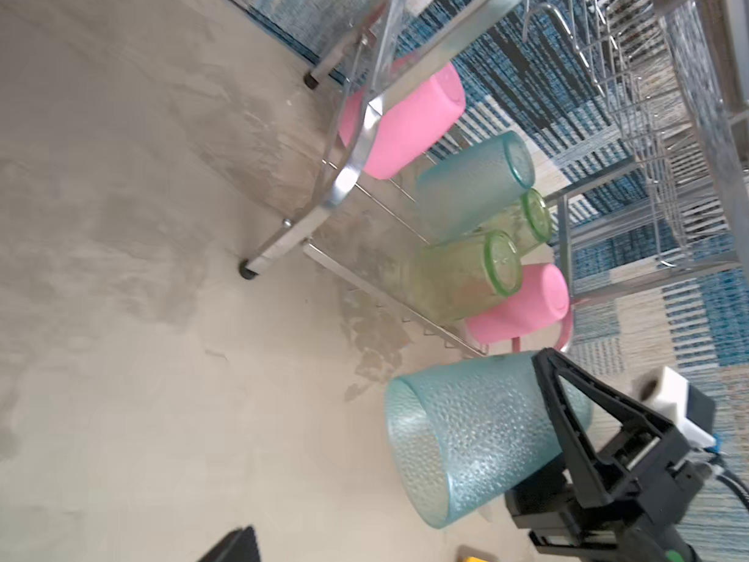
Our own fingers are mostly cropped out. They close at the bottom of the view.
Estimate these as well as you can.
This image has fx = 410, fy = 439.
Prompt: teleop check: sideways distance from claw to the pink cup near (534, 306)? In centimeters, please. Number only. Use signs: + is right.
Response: 10.9

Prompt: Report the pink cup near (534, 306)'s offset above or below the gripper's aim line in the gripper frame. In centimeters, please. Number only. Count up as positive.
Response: -9.5

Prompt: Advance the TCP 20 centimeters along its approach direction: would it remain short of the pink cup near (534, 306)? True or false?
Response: True

